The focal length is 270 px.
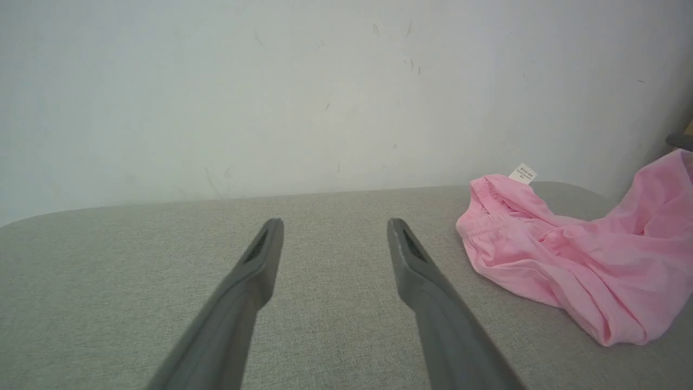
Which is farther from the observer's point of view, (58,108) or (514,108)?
(514,108)

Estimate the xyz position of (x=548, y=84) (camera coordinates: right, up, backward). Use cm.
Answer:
(46.7, 23.9, -60.5)

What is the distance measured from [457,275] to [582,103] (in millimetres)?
679

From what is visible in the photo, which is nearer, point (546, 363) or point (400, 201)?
point (546, 363)

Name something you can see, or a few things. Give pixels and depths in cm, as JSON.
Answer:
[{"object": "shorts", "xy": [584, 254], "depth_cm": 26.1}]

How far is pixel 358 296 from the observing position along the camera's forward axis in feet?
0.80

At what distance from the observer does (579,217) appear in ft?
1.37

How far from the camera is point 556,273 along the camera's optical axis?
0.24 meters

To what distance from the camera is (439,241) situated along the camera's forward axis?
326mm

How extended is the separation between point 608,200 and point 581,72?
310 mm

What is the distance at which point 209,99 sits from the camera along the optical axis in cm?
47.3

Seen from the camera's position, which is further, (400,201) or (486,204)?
(400,201)

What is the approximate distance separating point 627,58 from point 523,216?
0.65m

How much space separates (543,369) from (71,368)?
13.56 inches

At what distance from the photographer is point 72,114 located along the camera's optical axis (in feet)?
1.42

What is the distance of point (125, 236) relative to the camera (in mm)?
315

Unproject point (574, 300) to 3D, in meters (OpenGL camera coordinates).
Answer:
(0.200, -0.097, -0.227)

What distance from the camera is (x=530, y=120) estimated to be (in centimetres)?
64.2
